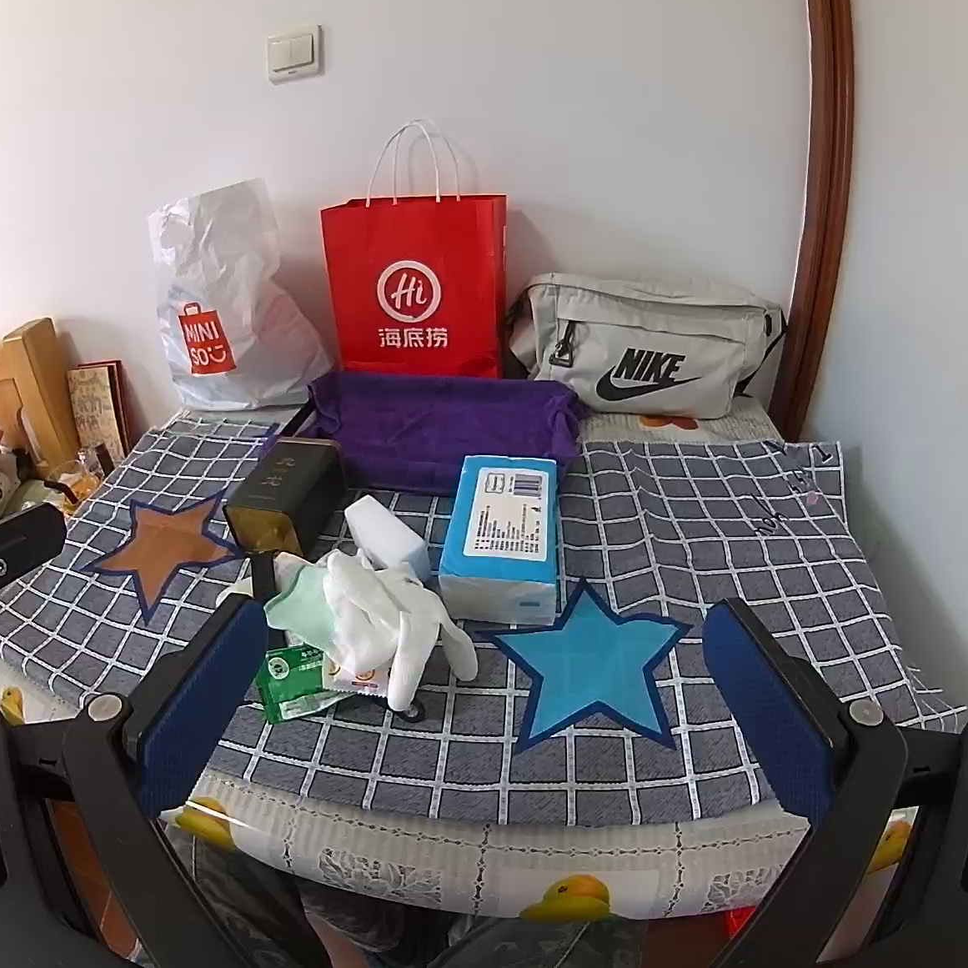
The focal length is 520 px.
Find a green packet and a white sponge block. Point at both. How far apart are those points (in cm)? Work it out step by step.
Green packet: pixel (288, 675), depth ≈ 32.7 cm
White sponge block: pixel (388, 535), depth ≈ 41.7 cm
Offset in the image plane ≈ 11.2 cm
Depth offset = 41.7 - 32.7 = 9.0 cm
Distance = √(offset in the image plane² + depth offset²) = √(11.2² + 9.0²) = 14.4 cm
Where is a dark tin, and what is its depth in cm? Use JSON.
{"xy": [288, 498], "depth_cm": 43.8}
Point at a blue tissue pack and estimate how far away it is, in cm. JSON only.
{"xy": [504, 535], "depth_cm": 40.7}
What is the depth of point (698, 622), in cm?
38.9
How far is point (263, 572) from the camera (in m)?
0.410
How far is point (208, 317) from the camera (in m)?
0.585
